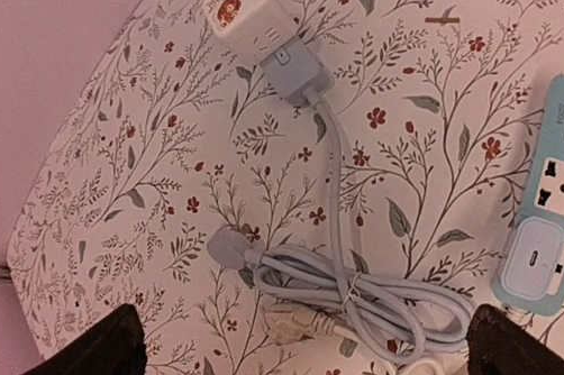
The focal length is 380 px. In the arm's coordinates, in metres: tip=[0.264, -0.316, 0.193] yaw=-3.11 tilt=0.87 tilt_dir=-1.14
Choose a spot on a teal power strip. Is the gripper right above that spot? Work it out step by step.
Teal power strip: pixel (528, 254)
Spot straight below the gripper: (409, 294)
Gap right in the picture ≈ 0.073 m
Gap up in the picture ≈ 0.020 m
Picture right, in the arm's axes = (cos(yaw), sin(yaw)) = (cos(-3.11), sin(-3.11)) = (-1.000, -0.032)
Picture up, in the arm's axes = (-sin(yaw), cos(yaw)) = (0.032, -1.000)
Move = gap right × picture right + gap up × picture up = 0.073 × (-1.000, -0.032) + 0.020 × (0.032, -1.000) = (-0.072, -0.022) m
New position = tip + move = (0.264, -0.316) + (-0.072, -0.022) = (0.192, -0.338) m
Distance to move = √((-0.072)² + (-0.022)²) = 0.075 m
Lined up (within 0.02 m)? 0.075 ≥ 0.02, so no
